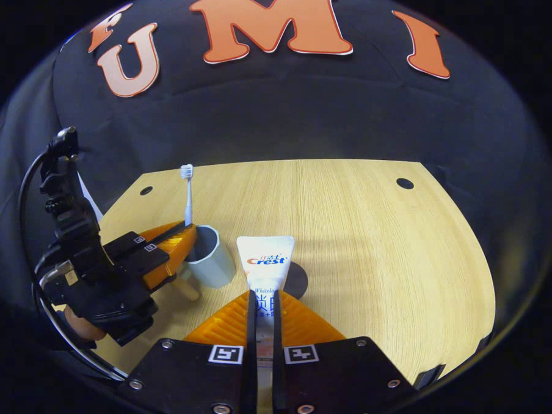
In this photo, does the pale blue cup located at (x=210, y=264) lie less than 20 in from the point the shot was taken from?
Yes
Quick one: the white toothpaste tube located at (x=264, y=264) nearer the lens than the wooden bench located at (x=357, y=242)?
Yes
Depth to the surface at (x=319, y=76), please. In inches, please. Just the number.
15.0
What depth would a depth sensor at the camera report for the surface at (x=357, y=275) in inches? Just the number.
11.2
